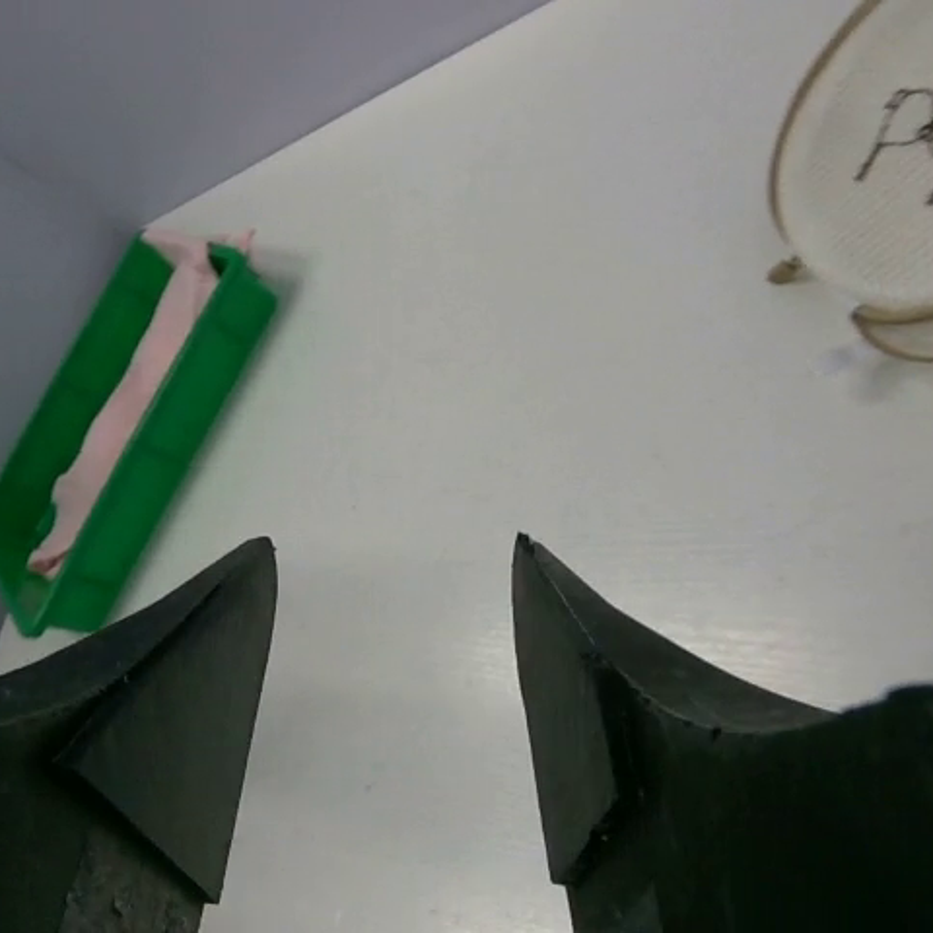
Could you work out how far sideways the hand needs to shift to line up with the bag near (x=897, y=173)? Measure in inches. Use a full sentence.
Measured sideways from the fingers, the position of the bag is 7.8 in to the right.
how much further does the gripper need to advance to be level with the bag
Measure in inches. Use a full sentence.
The remaining forward travel before the fingers are even with the bag is 8.2 in.
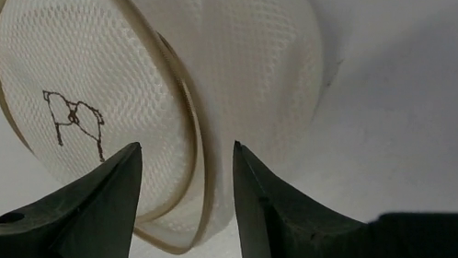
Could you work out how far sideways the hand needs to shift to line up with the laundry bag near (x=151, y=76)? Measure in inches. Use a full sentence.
Measured sideways from the fingers, the position of the laundry bag is 0.7 in to the left.
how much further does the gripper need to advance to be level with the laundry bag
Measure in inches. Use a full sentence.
The remaining forward travel before the fingers are even with the laundry bag is 1.6 in.
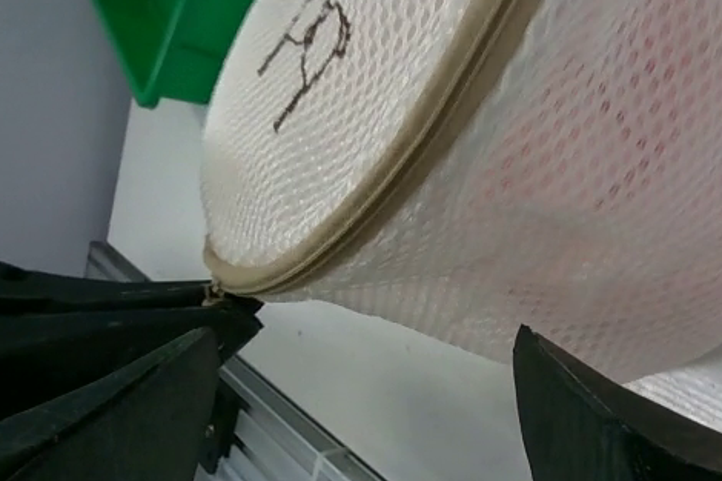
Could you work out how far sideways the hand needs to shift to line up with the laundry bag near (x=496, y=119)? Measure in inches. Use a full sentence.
Measured sideways from the fingers, the position of the laundry bag is 1.1 in to the right.
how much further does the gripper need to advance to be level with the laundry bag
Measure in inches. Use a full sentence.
The remaining forward travel before the fingers are even with the laundry bag is 0.8 in.
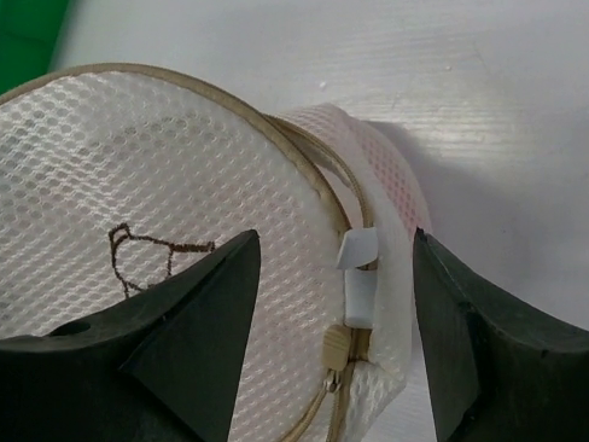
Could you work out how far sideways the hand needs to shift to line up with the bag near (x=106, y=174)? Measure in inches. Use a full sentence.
Measured sideways from the fingers, the position of the bag is 3.3 in to the left.
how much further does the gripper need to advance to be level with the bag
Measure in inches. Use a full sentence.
The remaining forward travel before the fingers are even with the bag is 1.2 in.
